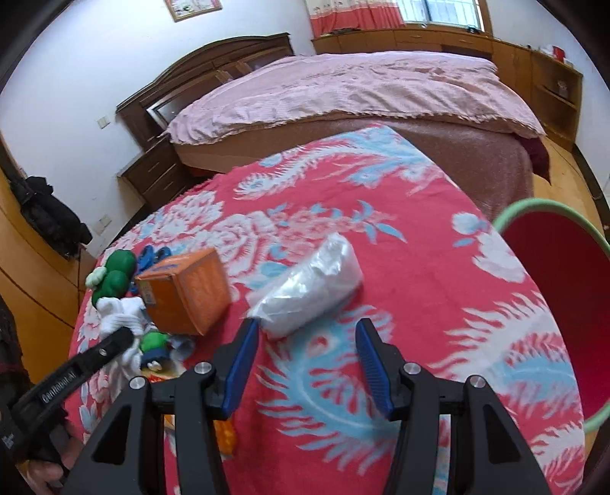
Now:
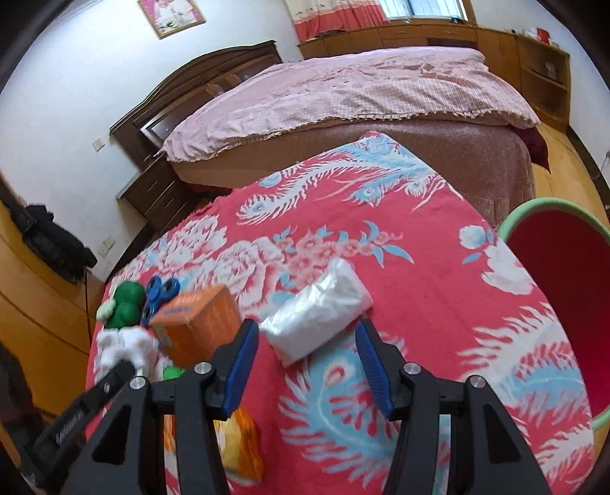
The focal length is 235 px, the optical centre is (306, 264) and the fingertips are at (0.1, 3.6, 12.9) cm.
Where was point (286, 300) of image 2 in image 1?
[276, 271]
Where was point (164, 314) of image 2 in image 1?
[151, 271]
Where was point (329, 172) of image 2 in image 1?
[330, 156]
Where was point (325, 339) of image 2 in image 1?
[313, 313]
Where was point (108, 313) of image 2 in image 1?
[98, 280]
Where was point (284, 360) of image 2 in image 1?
[270, 332]
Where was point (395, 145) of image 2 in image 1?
[396, 136]
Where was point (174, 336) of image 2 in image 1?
[158, 293]
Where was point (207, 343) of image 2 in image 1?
[190, 301]
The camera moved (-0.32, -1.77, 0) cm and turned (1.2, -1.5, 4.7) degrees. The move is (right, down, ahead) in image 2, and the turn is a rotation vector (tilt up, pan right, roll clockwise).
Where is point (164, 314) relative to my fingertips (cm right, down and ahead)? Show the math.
Match in image 1: (151, 271)
Lens distortion: too large to triangulate
Depth by eye ≈ 13.3 cm
Right of the camera ≈ -9.5 cm
Down from the camera ≈ 3.3 cm
From the fingertips = (right, down, depth) - fingertips = (-9.5, 3.3, 13.3) - (0.1, 3.6, 12.9) = (-9.6, -0.3, 0.4) cm
Would the fingertips close on that exact spot? no
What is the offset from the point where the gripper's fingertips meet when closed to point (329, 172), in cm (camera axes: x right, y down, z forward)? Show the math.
Match in image 1: (330, 156)
Lens distortion: too large to triangulate
Depth by eye ≈ 25.9 cm
Right of the camera ≈ 2.8 cm
Down from the camera ≈ -10.8 cm
From the fingertips = (right, down, depth) - fingertips = (2.8, -10.8, 25.9) - (0.1, 3.6, 12.9) = (2.7, -14.4, 13.0) cm
Would the fingertips close on that exact spot? no
